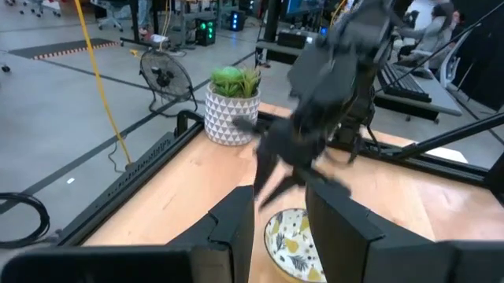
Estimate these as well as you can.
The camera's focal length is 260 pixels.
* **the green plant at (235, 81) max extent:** 10.9 centimeters
